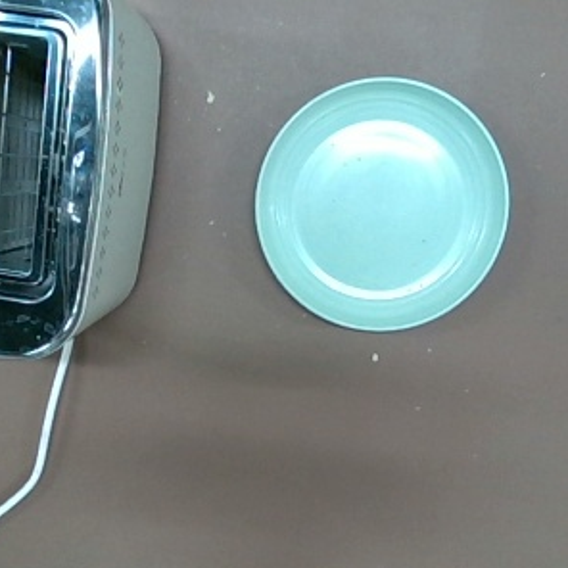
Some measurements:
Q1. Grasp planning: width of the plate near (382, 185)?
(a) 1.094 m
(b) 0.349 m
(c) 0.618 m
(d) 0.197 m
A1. (d)

